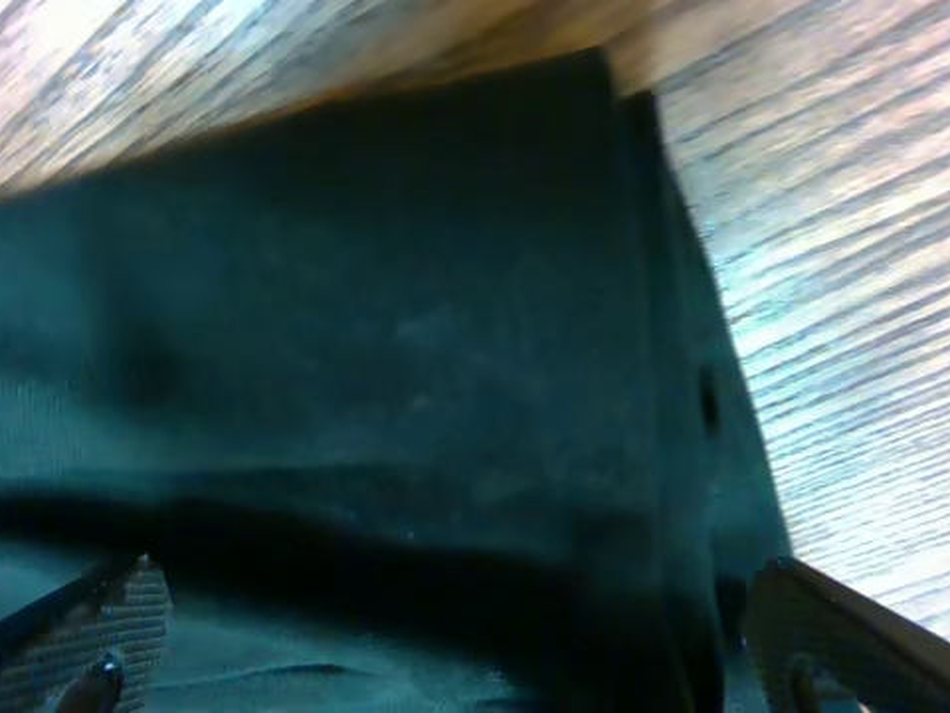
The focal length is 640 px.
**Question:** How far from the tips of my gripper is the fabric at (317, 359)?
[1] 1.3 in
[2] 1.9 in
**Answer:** [2]

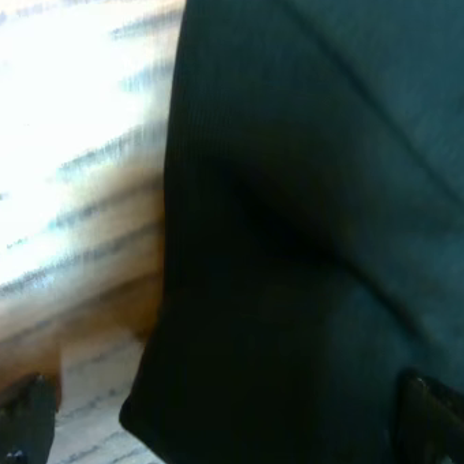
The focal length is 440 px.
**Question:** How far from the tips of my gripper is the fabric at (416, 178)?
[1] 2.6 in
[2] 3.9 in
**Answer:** [1]

